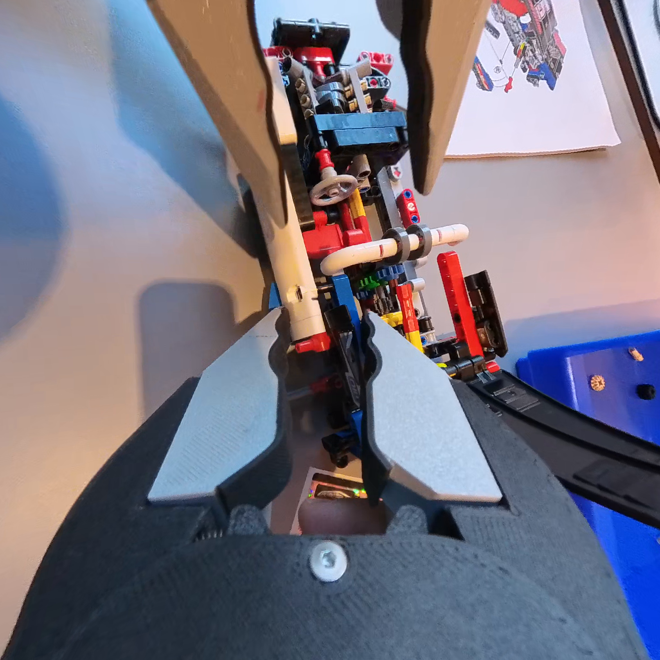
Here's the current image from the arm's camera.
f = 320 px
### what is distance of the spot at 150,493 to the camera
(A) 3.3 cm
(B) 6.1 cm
B

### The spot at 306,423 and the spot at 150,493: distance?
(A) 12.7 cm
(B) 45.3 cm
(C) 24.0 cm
A

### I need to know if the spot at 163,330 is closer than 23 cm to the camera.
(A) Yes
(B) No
A

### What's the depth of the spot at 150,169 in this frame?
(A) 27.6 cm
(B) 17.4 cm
B

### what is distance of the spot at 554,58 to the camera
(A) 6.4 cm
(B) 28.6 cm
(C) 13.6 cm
B

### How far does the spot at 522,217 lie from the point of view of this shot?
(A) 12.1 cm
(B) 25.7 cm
B

